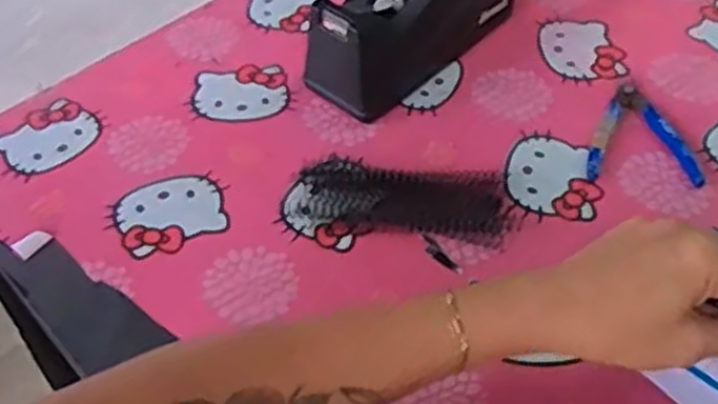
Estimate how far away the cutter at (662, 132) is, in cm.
64.1
